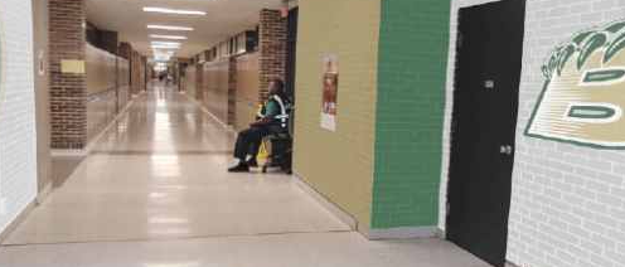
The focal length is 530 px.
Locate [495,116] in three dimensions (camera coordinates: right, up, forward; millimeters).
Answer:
(1493, 139, 4271)

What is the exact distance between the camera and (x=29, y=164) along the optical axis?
5.51 m

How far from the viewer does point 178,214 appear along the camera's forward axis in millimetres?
5636

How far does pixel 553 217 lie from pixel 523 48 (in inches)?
49.4

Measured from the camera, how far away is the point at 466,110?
4.69 meters

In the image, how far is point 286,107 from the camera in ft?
27.2

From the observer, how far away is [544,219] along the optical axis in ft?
12.1

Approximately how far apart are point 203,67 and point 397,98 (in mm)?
19829

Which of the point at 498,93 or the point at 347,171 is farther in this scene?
the point at 347,171

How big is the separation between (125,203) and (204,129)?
7.96 m

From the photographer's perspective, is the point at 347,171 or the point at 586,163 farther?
the point at 347,171

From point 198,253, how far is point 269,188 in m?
2.72

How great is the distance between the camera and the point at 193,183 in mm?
7246

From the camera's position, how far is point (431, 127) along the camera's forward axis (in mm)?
5001

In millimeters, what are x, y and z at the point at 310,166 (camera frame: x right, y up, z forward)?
(-17, -422, 6793)

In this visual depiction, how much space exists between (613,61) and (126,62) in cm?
1919

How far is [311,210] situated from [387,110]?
1.72 meters

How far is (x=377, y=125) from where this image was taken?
192 inches

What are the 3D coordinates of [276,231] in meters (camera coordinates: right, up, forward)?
(-0.34, -0.94, 5.17)

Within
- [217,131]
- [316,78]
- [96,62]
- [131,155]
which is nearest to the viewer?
[316,78]

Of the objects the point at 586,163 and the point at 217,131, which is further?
the point at 217,131

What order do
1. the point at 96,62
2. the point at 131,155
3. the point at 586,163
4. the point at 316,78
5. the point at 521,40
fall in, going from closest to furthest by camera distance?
1. the point at 586,163
2. the point at 521,40
3. the point at 316,78
4. the point at 131,155
5. the point at 96,62

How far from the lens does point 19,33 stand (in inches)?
195
